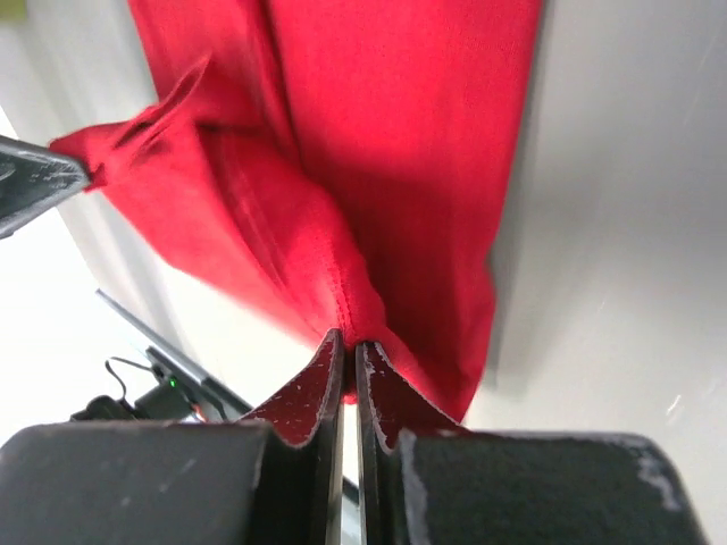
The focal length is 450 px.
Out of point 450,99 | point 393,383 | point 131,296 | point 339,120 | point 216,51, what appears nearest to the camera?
point 393,383

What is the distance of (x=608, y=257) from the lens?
14.7 centimetres

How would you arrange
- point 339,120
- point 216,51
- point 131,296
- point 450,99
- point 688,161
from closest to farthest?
point 688,161, point 450,99, point 339,120, point 216,51, point 131,296

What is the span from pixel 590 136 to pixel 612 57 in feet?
0.072

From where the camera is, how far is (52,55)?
0.363m

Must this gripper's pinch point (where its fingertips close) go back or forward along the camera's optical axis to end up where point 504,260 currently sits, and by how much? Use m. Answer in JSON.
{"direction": "forward", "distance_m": 0.026}

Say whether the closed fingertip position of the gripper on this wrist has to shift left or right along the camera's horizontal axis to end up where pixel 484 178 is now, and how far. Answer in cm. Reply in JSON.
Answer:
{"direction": "right", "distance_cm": 4.7}

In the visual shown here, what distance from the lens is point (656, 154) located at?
12.3cm

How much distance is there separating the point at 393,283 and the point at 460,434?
6.86 inches

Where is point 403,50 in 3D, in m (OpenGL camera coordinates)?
(0.014, 0.077, -0.150)

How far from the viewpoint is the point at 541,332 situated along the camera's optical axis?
0.181m

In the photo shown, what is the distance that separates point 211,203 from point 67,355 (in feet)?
2.566

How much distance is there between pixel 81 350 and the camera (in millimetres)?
820

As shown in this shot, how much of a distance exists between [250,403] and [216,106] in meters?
0.367

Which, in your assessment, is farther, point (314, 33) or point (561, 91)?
point (314, 33)

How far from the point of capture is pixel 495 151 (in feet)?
0.492

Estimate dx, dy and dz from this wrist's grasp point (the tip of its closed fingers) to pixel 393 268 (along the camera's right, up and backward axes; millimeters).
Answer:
(17, 24, -55)

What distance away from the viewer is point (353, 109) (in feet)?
0.575

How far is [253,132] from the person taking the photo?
211 mm

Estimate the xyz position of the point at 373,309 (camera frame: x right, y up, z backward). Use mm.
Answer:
(3, -11, -154)

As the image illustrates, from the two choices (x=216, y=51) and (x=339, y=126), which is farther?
(x=216, y=51)

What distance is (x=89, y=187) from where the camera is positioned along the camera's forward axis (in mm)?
238

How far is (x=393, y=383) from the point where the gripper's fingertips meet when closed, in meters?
0.054

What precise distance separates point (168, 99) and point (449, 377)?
7.26 inches

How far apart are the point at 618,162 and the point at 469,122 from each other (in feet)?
0.156

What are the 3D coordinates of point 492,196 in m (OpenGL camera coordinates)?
(0.046, 0.028, -0.159)

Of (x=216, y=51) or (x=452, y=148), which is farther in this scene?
(x=216, y=51)
